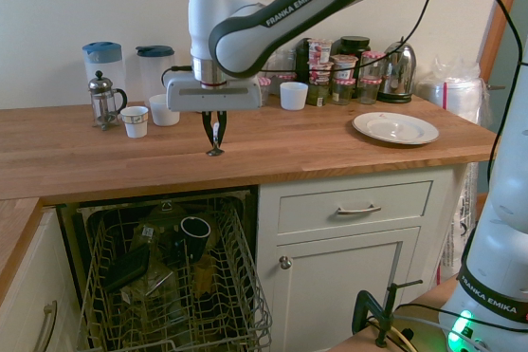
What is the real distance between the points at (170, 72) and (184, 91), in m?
0.047
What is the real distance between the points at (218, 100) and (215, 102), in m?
0.009
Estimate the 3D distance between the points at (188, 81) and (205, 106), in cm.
6.7
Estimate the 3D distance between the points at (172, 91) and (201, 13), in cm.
17.7
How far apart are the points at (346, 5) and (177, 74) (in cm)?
35.8
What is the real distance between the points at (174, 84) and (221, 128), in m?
0.144
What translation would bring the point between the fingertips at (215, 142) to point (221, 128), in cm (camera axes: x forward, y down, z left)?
-3.4, -3.1, -1.3
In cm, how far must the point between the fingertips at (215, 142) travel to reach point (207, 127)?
5.2
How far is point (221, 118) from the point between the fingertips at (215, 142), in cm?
7.4
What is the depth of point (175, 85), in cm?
77.2
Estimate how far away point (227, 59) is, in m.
0.601
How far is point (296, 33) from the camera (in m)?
0.567
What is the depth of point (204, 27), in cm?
68.1
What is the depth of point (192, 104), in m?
0.797
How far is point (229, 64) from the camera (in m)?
0.605
